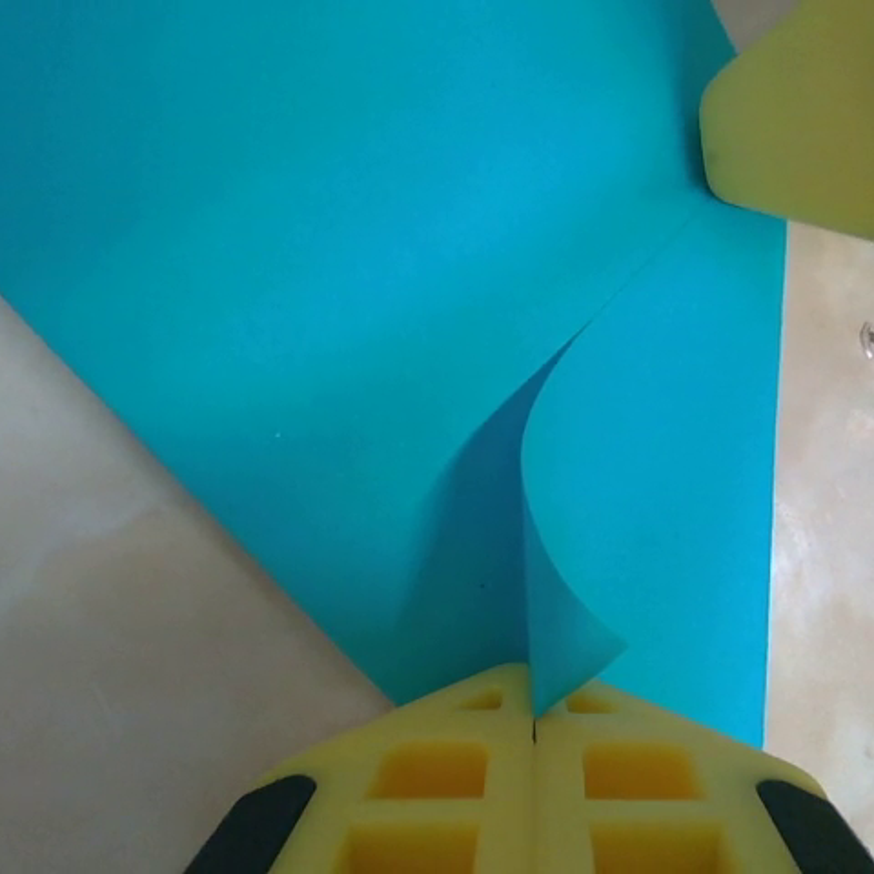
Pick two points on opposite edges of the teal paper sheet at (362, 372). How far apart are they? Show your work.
Real span ~ 9.1 cm
Endpoints: (77, 372), (778, 372)
Apparent span = 778 - 77 = 701 px
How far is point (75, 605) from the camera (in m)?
0.078
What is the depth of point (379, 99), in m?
0.086
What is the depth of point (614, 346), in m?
0.097
